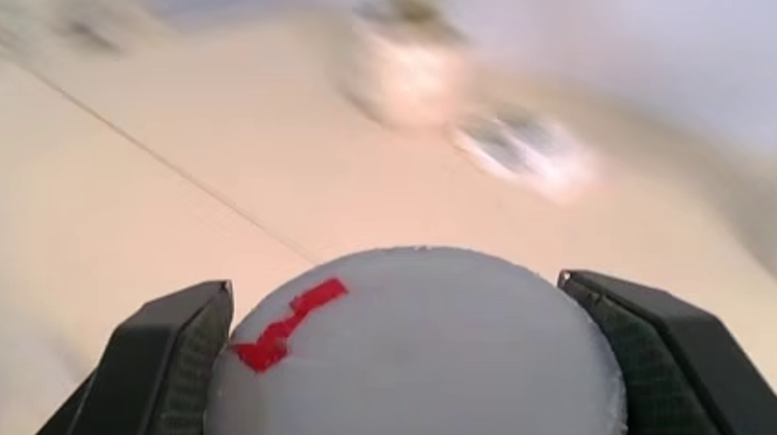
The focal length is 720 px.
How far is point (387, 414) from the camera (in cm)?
7.7
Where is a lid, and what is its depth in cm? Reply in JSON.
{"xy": [418, 417], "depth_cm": 7.6}
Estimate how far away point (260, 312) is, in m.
0.093
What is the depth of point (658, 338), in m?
0.075
